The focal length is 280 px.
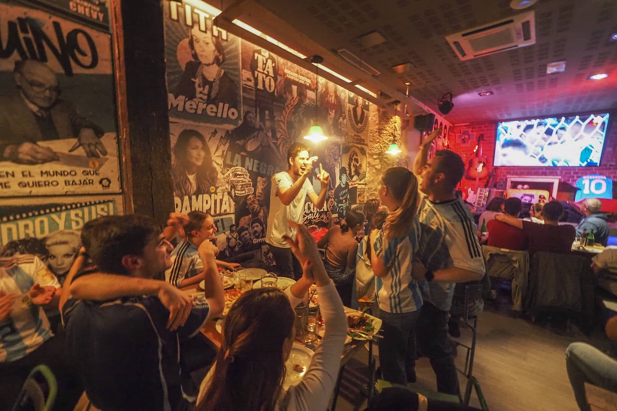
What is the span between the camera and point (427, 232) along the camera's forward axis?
187cm

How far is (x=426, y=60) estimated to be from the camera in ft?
12.4

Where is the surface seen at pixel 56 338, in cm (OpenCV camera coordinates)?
(-181, 96, 199)

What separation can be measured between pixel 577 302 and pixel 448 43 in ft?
11.2

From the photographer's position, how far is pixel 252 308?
2.99 ft

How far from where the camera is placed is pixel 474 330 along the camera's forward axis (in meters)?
2.57

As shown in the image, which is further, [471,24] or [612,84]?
[612,84]

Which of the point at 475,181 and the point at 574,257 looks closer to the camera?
the point at 574,257

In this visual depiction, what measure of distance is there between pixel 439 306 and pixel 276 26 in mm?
2722

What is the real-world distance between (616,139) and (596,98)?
1.77 meters

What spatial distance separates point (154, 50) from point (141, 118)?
54 cm

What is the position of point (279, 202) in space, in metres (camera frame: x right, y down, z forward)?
(-0.34, -0.04, 3.22)

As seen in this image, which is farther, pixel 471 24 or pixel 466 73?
pixel 466 73

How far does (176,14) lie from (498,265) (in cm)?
480

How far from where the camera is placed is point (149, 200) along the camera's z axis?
2232 mm

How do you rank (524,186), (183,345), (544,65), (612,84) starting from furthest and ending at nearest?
(524,186)
(612,84)
(544,65)
(183,345)

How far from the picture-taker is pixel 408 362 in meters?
2.51

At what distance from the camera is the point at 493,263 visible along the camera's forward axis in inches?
150

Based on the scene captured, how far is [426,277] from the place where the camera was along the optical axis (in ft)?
5.95

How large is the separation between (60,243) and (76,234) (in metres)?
0.11

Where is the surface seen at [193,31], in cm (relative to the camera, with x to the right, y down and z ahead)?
(-114, -174, 274)

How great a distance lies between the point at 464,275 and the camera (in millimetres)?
1752

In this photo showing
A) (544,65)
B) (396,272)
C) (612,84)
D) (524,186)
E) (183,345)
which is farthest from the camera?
(524,186)
